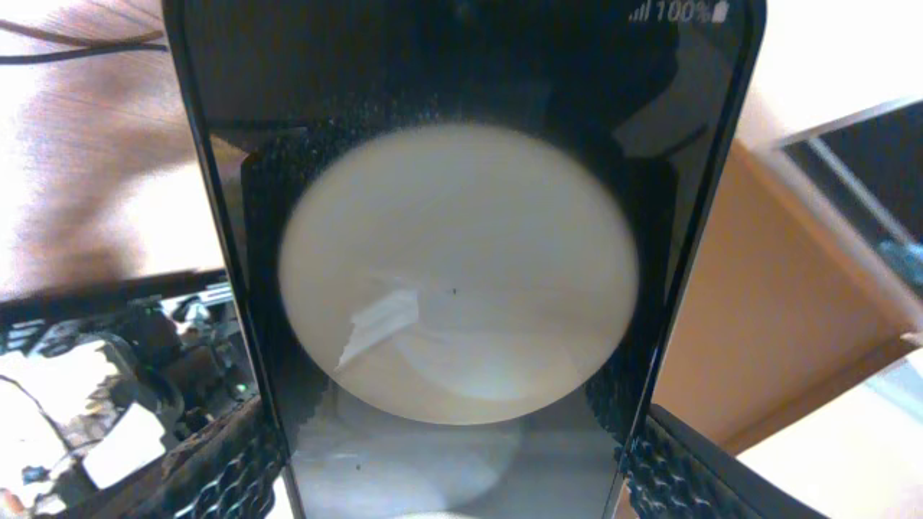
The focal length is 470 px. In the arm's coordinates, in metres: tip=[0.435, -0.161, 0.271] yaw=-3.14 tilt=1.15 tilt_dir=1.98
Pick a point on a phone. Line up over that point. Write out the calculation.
Phone: at (463, 149)
Spot straight below the gripper: (457, 425)
Gap right in the picture ≈ 0.031 m
Gap up in the picture ≈ 0.033 m
Picture right, in the arm's axes = (cos(yaw), sin(yaw)) = (cos(-3.14), sin(-3.14)) = (-1.000, -0.002)
Picture up, in the arm's axes = (-sin(yaw), cos(yaw)) = (0.002, -1.000)
Move = gap right × picture right + gap up × picture up = 0.031 × (-1.000, -0.002) + 0.033 × (0.002, -1.000) = (-0.031, -0.033) m
New position = tip + move = (0.435, -0.161) + (-0.031, -0.033) = (0.404, -0.194) m
Distance to move = √((-0.031)² + (-0.033)²) = 0.045 m
Lined up before the move (within 0.02 m)? 0.045 ≥ 0.02, so no
